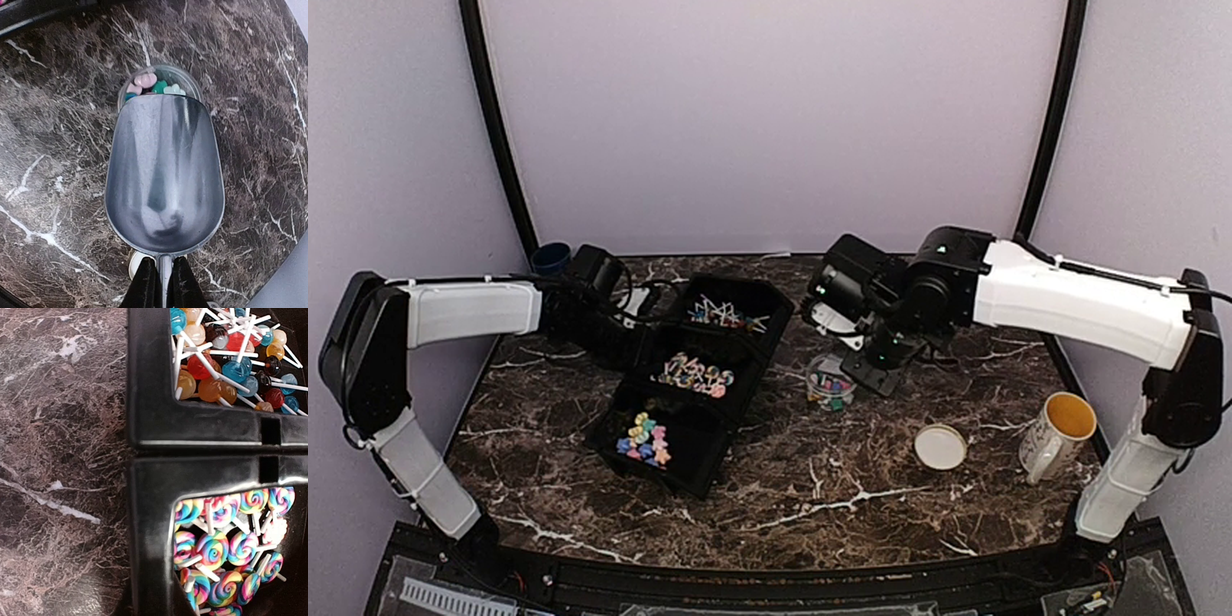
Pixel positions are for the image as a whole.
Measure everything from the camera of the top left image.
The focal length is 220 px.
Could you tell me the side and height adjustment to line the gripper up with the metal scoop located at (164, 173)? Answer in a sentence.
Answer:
Move 0.0 centimeters right and 3.1 centimeters up to align with the metal scoop located at (164, 173).
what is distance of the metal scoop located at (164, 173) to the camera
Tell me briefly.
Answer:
Roughly 11.1 centimeters from the viewpoint.
